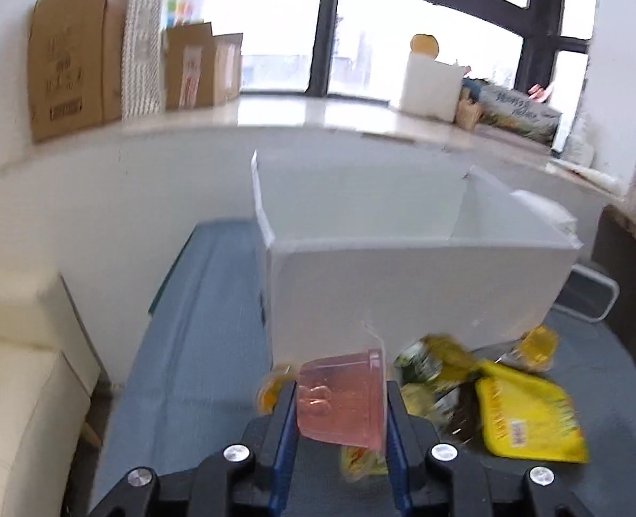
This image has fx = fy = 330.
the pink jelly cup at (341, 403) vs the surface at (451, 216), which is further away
surface at (451, 216)
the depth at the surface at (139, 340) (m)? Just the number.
0.670
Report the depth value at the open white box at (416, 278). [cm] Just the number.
20.9
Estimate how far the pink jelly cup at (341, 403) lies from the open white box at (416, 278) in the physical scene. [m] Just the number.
0.129
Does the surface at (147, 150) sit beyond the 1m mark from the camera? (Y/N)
N.
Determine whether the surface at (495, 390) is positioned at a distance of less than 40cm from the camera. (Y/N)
Y.
